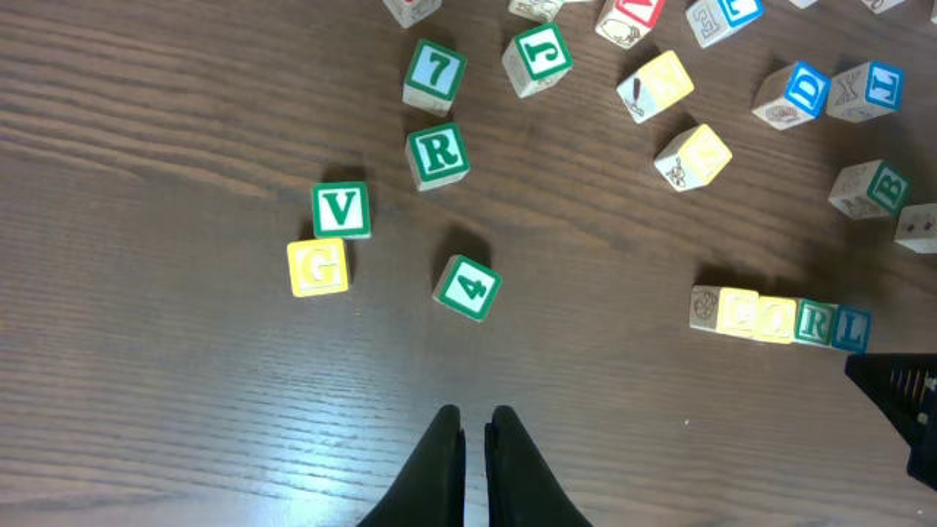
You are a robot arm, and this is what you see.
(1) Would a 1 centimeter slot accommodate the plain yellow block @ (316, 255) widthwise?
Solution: No
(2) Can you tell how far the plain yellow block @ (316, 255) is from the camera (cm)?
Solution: Approximately 26.3 centimeters
